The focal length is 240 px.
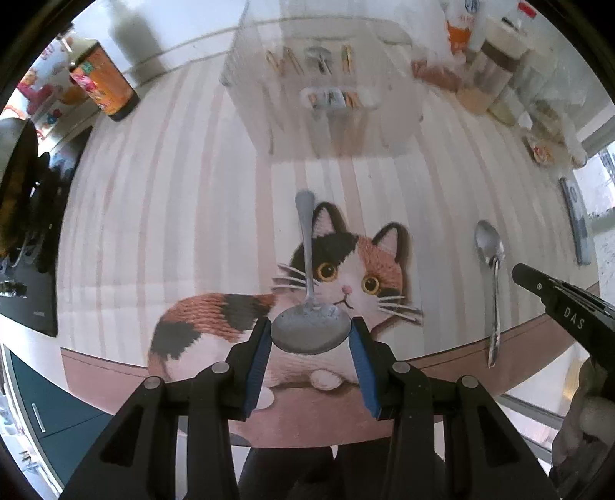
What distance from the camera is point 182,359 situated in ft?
0.611

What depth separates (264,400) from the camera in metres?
0.179

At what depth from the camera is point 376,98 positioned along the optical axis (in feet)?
0.436

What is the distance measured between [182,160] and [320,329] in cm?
23.6

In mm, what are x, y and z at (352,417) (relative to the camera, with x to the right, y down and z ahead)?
(37, 140, 176)

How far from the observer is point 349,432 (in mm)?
173

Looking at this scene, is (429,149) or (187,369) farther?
(429,149)

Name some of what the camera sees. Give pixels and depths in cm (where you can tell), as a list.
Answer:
- orange bottle (105,87)
- spoon (309,327): 12.5 cm
- striped desk (173,215): 21.1 cm
- clear plastic utensil basket (326,99)

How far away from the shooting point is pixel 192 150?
22.5cm

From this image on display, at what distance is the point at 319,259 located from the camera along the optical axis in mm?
201

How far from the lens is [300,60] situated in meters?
0.248

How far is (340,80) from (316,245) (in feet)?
0.438

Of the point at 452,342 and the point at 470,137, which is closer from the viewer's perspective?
the point at 452,342

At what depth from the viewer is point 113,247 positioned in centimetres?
20.7

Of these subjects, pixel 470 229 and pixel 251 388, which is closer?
pixel 251 388

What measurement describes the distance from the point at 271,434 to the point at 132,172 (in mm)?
340

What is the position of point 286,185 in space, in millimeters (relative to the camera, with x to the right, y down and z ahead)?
(-23, -71, 213)

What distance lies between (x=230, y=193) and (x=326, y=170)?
0.313 ft
